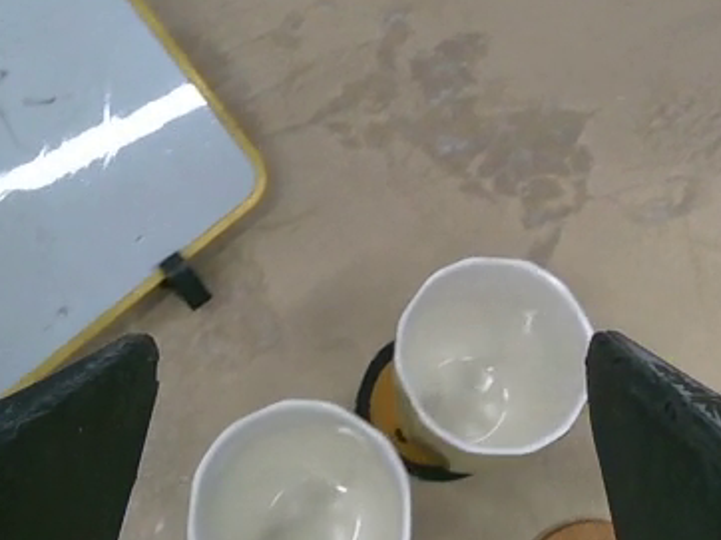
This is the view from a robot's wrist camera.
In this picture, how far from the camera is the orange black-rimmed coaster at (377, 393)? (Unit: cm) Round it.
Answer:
42
